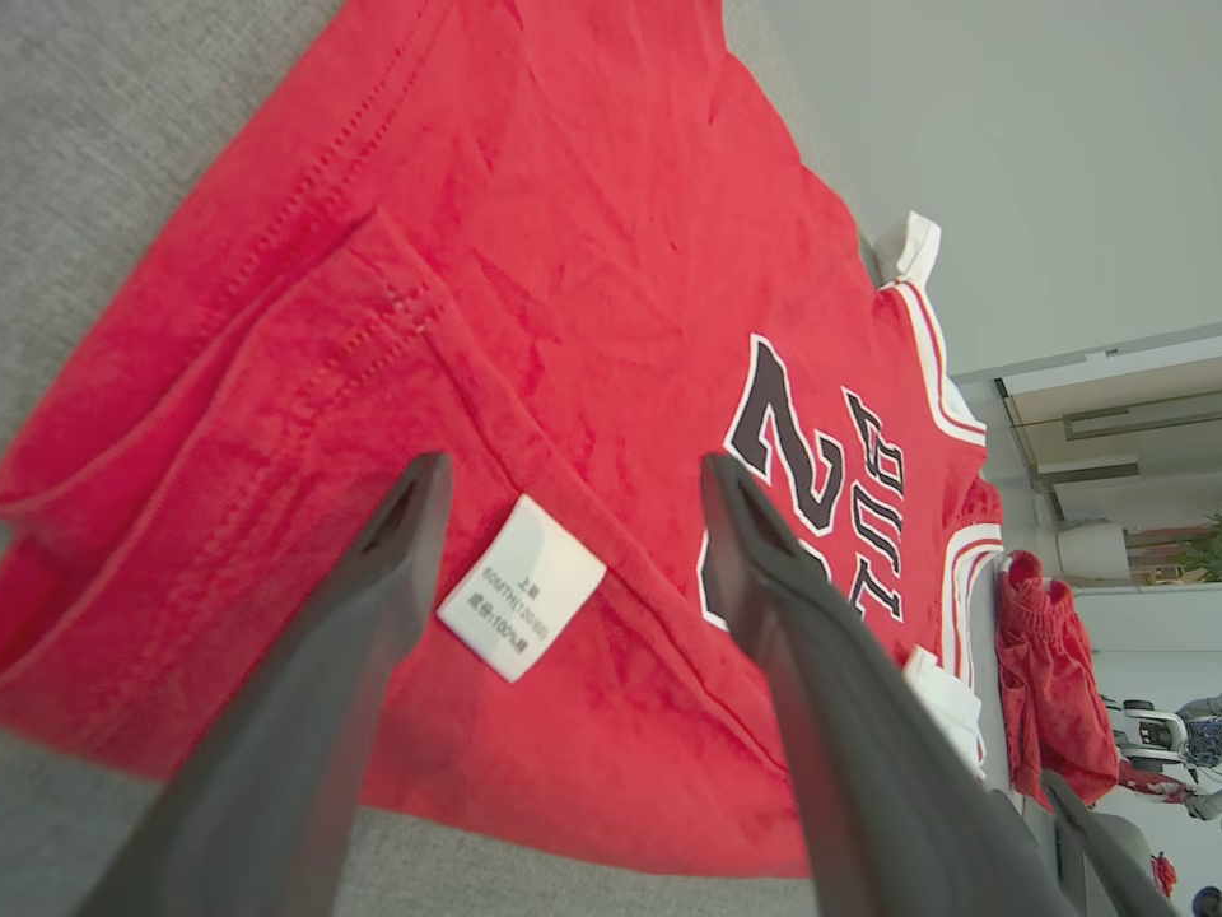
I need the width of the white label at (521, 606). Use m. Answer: 0.030 metres
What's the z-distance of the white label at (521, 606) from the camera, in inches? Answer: 4.8 inches
